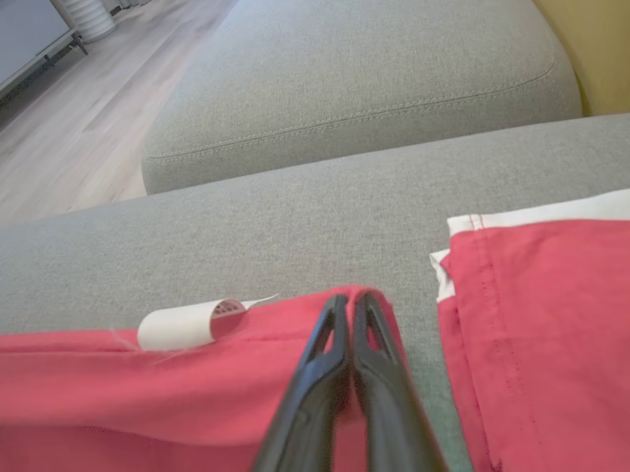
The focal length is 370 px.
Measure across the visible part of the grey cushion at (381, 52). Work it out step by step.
Real size ≈ 48.3 cm
Opposite edges: (175, 89), (545, 23)
Apparent size = √((545 − 175)² + (89 − 23)²) = 376 px
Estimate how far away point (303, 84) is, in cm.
42.6
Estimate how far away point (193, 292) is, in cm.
22.1
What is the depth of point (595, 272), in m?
0.146
